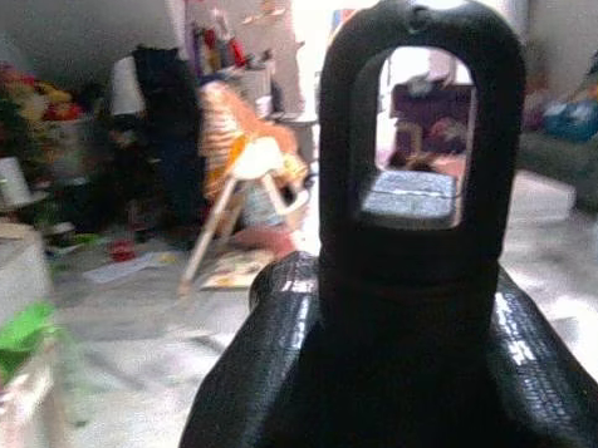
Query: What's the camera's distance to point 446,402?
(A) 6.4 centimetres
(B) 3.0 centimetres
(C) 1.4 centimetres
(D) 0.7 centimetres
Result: A
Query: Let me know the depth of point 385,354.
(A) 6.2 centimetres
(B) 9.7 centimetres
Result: A
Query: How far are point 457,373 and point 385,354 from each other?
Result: 1.0 centimetres
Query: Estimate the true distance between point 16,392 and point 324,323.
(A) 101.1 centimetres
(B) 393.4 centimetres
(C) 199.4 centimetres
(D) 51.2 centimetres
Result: A
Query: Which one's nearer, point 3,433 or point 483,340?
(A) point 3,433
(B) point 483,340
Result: B
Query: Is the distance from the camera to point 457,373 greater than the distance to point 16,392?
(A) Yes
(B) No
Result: B
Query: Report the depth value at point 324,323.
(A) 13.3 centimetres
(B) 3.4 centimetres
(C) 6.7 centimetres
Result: C
